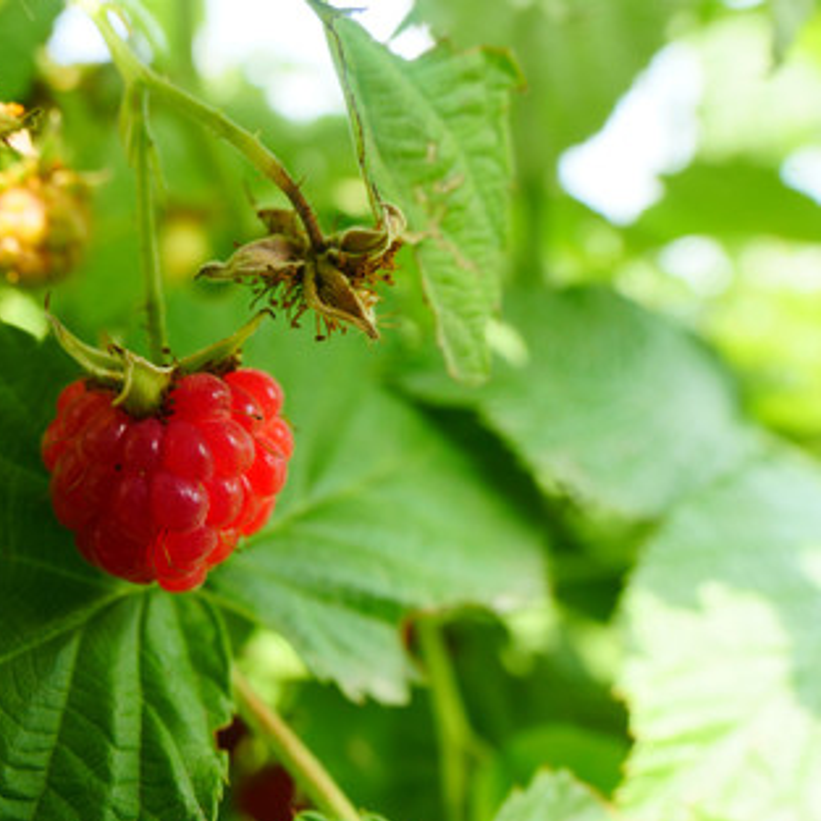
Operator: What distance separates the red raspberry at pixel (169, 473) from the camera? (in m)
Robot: It's roughly 0.113 meters from the lens.
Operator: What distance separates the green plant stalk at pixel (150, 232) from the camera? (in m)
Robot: It's roughly 0.116 meters from the lens.
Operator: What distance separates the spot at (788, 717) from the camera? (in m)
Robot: It's roughly 0.158 meters from the lens.
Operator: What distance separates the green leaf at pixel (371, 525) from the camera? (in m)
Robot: It's roughly 0.160 meters from the lens.
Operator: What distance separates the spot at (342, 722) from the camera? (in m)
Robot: It's roughly 0.182 meters from the lens.
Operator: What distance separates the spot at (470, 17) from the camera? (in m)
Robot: It's roughly 0.172 meters from the lens.
